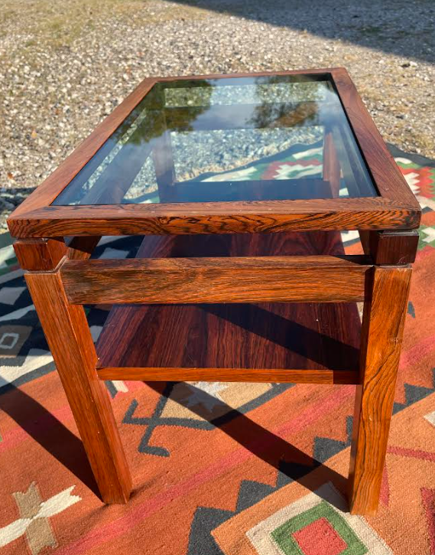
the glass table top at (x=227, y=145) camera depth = 114cm
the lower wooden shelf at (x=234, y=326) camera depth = 95cm
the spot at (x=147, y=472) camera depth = 99cm
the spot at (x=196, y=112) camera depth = 121cm
